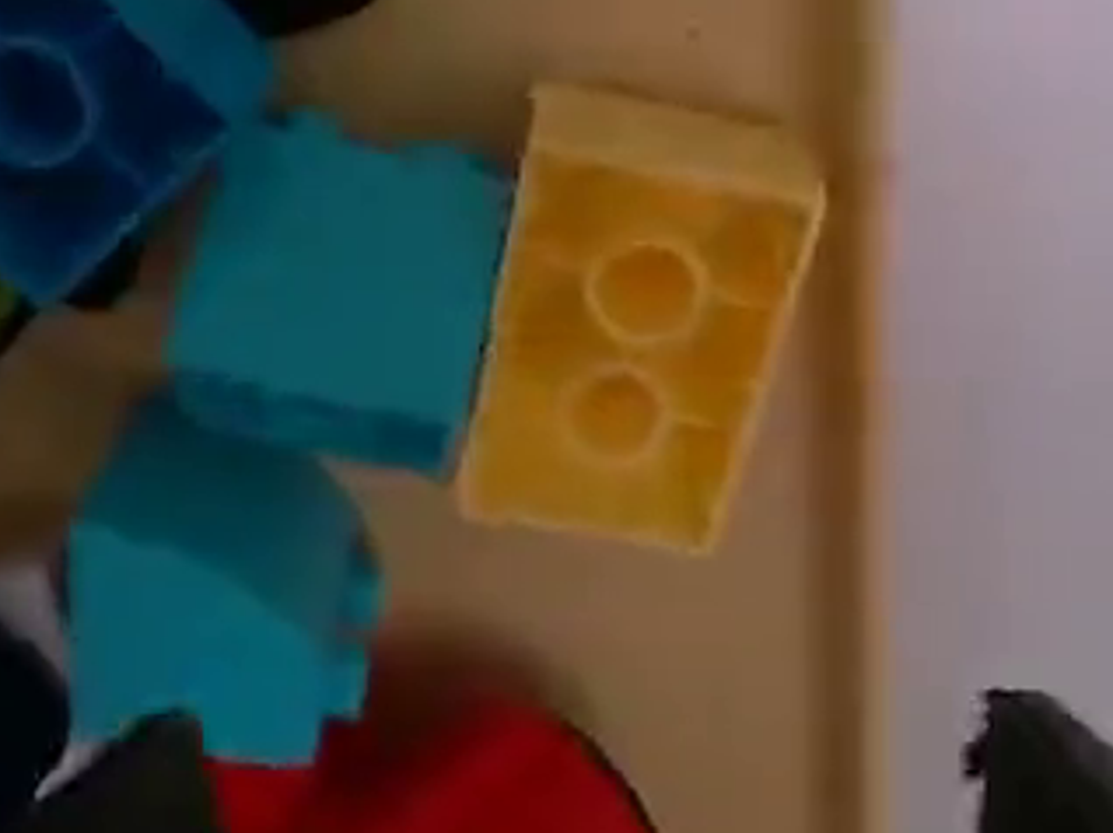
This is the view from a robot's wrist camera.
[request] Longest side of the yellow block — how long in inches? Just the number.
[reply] 2.0
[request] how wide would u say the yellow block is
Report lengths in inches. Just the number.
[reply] 1.3
